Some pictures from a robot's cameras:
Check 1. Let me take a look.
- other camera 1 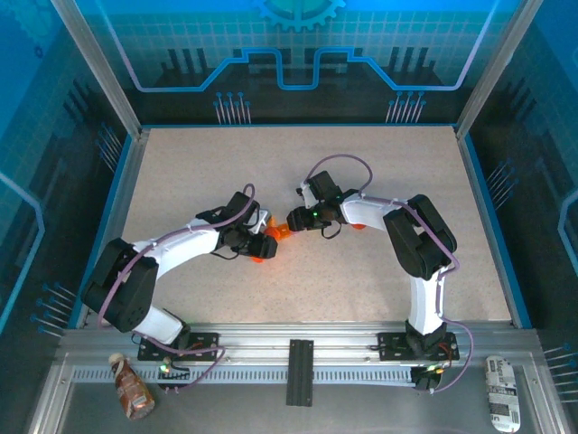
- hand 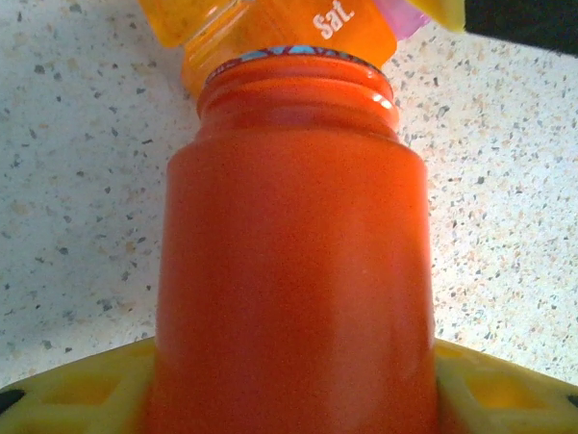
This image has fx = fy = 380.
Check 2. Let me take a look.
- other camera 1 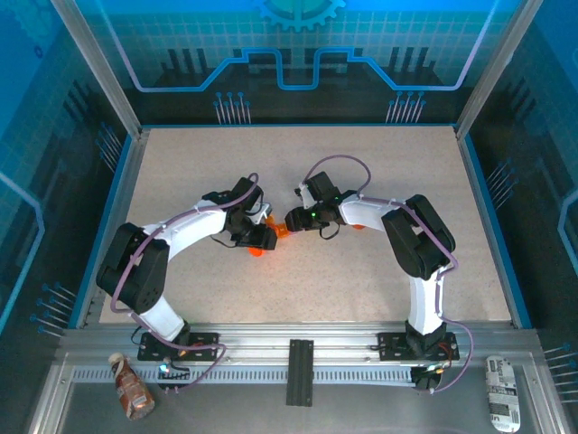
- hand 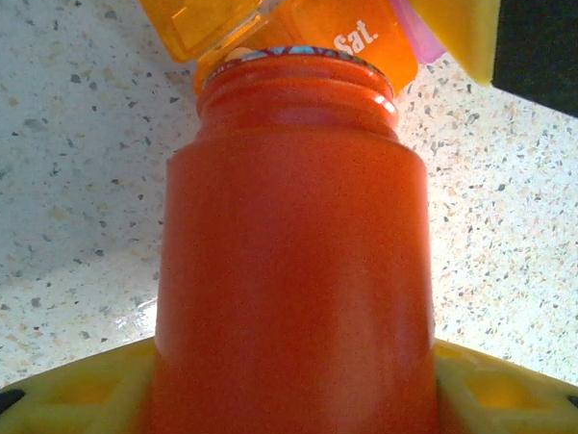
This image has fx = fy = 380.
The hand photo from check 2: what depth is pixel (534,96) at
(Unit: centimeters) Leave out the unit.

8.1

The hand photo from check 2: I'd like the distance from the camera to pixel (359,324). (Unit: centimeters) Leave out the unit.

5.4

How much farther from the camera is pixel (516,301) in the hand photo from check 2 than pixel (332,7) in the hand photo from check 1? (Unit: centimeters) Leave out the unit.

8.3

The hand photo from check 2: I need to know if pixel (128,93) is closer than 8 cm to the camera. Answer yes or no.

no

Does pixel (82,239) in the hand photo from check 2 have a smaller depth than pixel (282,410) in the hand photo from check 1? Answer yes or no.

no

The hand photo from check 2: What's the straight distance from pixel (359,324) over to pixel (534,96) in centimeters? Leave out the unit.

6.6

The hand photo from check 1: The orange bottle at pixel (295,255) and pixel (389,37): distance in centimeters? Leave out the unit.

9.1

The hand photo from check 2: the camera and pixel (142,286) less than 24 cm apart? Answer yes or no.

yes

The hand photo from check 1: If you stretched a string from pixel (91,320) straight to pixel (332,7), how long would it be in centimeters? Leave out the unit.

11.8

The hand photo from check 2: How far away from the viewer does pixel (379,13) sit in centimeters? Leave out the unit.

10.0

